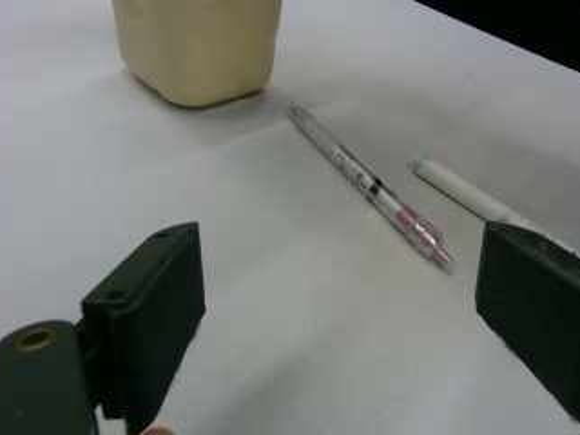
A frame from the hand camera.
Input: Give a pixel on a white pen, and its distance along the optical axis in centimetres. It may not be in the frame, in which case answer 'not visible'.
Output: (470, 194), 22 cm
